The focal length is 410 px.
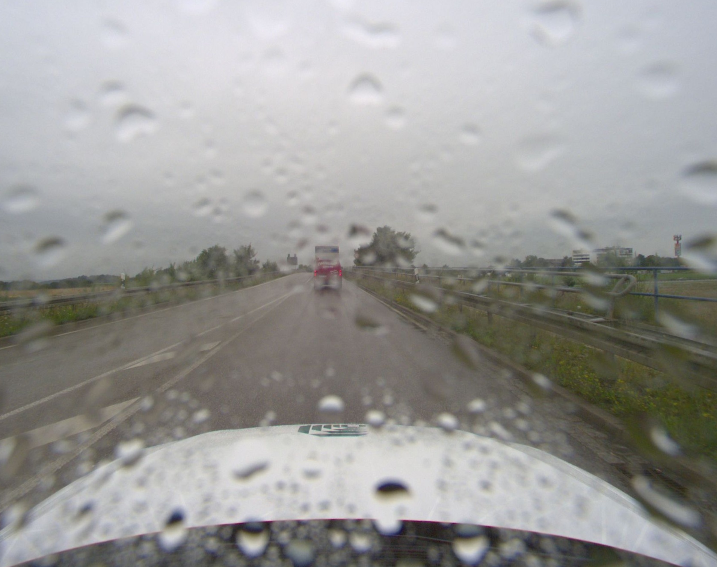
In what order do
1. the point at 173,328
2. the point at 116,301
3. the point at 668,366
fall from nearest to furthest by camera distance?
the point at 668,366 → the point at 173,328 → the point at 116,301

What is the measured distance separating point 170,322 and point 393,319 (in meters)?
6.38

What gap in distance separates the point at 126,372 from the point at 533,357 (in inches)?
234

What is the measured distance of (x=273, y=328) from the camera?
10214 mm

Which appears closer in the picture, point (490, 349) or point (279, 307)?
point (490, 349)

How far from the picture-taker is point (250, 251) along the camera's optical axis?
57.0 meters

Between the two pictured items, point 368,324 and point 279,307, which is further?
point 279,307

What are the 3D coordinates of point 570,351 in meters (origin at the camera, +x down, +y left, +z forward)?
(1.02, -3.22, 6.72)

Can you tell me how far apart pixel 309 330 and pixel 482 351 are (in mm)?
4200

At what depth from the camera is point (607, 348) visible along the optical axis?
16.7 feet

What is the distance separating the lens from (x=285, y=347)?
7.98 m

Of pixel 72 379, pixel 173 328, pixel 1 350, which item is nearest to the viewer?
pixel 72 379

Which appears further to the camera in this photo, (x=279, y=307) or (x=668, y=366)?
(x=279, y=307)

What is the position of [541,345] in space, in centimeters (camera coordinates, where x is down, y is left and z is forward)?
(99, -297, 714)

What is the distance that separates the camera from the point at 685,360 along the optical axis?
158 inches

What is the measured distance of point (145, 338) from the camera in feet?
30.2

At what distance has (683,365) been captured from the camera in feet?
13.4

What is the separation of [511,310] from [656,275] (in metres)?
3.96

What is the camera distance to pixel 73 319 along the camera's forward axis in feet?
37.2

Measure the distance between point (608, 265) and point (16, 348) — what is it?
45.5ft

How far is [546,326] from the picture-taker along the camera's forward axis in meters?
6.50

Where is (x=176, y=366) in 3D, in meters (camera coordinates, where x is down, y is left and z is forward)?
(1.28, 2.85, 6.27)

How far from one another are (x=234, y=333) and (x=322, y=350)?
297 cm
